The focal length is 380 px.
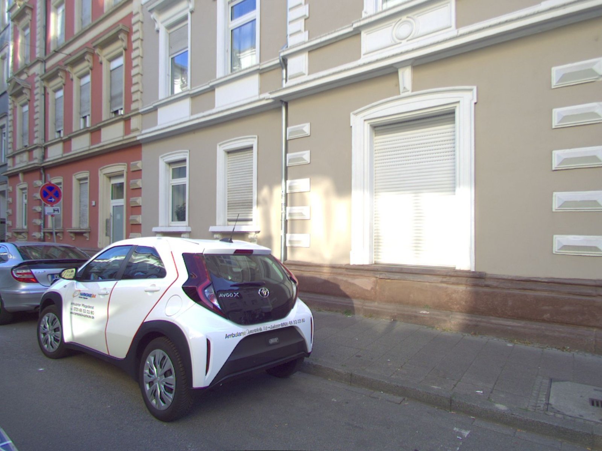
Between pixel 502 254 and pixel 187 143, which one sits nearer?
pixel 502 254

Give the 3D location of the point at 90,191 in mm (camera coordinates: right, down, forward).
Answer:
(-7460, -1182, 12750)

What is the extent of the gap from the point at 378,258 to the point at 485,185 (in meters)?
2.06

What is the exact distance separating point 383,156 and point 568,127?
102 inches

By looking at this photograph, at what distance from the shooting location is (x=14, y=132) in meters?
16.8

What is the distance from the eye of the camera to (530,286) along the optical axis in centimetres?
522

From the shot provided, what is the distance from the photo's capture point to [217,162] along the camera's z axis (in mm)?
9039

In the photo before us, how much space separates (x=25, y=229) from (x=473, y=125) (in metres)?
18.1

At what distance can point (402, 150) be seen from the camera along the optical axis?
6.57 metres

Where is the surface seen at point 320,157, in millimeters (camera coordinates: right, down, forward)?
(363, -1262, 7179)

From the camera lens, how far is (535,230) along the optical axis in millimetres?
5285

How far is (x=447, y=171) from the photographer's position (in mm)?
6210

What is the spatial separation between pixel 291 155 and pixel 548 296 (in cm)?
473

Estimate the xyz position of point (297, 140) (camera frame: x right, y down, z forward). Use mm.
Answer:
(-83, -1654, 7526)

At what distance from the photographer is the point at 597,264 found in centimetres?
492

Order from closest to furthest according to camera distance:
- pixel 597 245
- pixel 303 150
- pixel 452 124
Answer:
1. pixel 597 245
2. pixel 452 124
3. pixel 303 150

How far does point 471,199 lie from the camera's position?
5.72 meters

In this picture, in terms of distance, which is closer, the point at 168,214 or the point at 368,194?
the point at 368,194

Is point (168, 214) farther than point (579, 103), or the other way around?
point (168, 214)

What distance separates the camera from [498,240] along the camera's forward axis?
5.53 metres

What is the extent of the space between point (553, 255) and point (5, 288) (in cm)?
816

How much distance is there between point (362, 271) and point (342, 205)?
121 cm

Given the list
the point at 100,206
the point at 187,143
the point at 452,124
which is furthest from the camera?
the point at 100,206
